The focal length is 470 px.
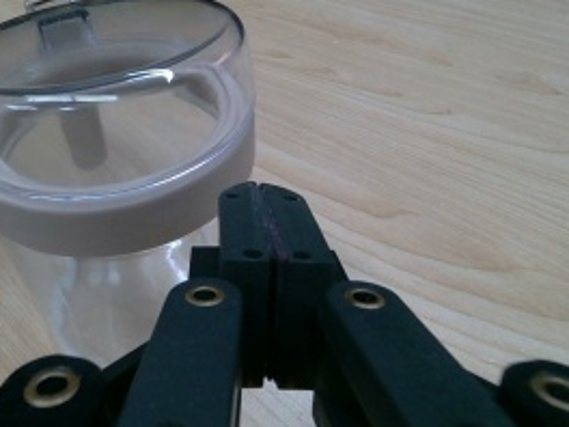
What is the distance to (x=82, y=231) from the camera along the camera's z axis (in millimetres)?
98

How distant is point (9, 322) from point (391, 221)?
171mm

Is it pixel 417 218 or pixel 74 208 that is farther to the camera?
pixel 417 218

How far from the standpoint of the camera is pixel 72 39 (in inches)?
5.48

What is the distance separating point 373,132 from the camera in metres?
0.28

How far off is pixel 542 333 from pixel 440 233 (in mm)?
55

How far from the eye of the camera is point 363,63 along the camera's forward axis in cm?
33.3

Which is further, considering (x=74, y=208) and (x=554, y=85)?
(x=554, y=85)

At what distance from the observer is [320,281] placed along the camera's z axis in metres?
0.08

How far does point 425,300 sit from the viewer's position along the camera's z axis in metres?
0.20

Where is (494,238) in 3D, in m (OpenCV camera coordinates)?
(0.093, 0.011, 0.225)

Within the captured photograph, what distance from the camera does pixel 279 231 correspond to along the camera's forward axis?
3.56 inches

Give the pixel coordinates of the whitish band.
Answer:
(119, 216)

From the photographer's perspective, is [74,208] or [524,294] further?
[524,294]

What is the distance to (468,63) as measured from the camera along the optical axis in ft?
1.11

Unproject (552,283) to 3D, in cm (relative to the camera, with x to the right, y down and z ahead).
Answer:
(10.9, 2.9, 20.9)

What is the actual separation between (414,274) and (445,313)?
20 millimetres

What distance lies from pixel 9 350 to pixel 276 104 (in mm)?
200
